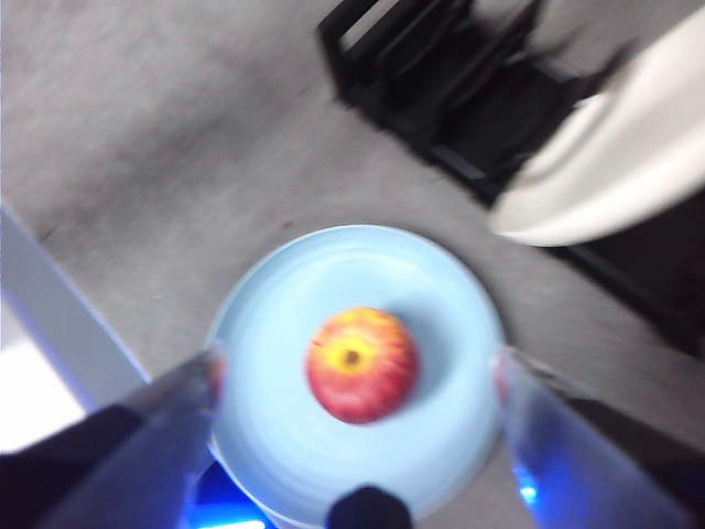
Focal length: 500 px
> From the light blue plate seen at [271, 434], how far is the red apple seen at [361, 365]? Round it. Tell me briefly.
It's about 10 cm.
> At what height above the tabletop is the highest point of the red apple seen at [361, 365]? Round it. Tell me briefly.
Its top is 7 cm up.
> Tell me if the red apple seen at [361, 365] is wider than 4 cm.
yes
